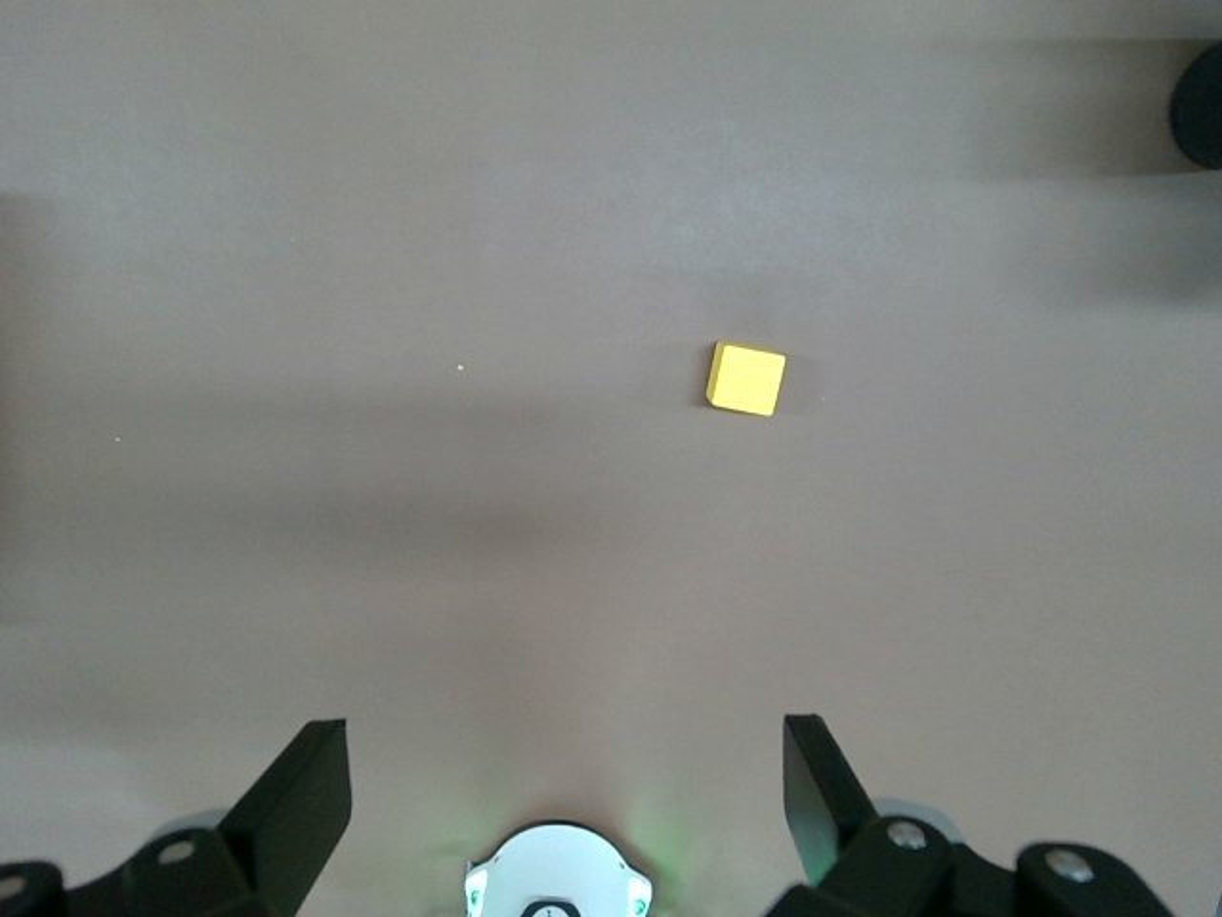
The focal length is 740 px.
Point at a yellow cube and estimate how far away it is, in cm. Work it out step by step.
Pixel: (745, 381)
Edges: (710, 372), (780, 386)
Size in the image = √((780 − 710)² + (386 − 372)²) = 71 px
Actual size ≈ 5.6 cm
Depth = focal length × actual size ÷ size in the image = 740 × 5.6 ÷ 71 = 58.4 cm
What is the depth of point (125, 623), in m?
0.694
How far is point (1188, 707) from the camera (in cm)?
69.3
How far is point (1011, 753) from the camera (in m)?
0.708
